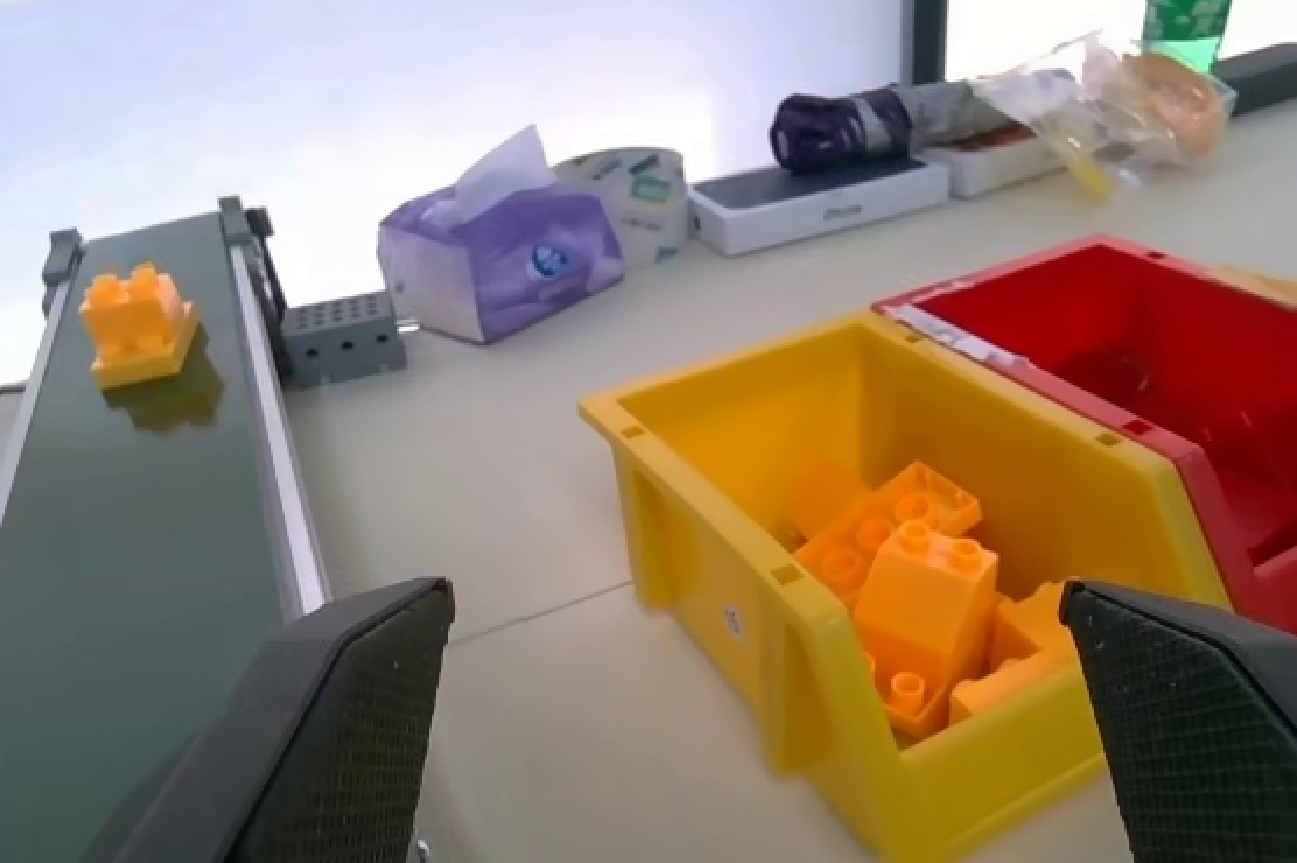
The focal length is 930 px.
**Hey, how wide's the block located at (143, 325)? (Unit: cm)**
4.5cm

